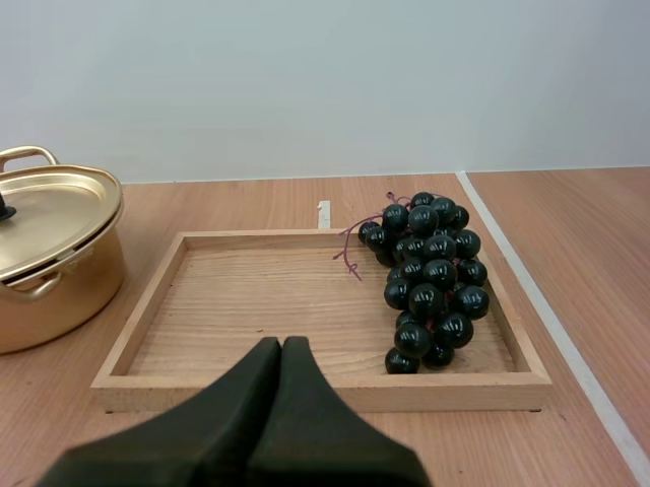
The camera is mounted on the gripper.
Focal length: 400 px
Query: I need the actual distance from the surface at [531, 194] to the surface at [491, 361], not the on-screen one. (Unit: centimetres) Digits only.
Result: 25.5
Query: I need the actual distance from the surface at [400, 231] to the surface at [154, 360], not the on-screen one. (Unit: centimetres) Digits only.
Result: 19.4
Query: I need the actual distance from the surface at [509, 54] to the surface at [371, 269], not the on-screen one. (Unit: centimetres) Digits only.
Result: 27.3
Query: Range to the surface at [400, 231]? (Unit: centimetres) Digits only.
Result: 30.0
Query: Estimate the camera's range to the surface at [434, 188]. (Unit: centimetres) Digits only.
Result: 44.9
